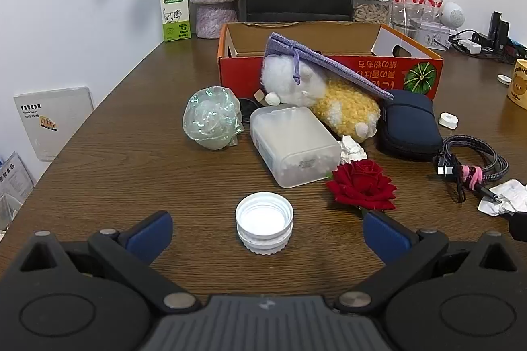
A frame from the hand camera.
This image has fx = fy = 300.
**Question:** How wide does the white ribbed cap measure?
**Answer:** 1.6in

**Question:** Not the pixel distance, the real one: how far is the frosted plastic box seen at [294, 143] from the brown table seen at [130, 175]?
**Answer:** 6.9in

**Question:** Camera distance of the frosted plastic box?
**Answer:** 10.5in

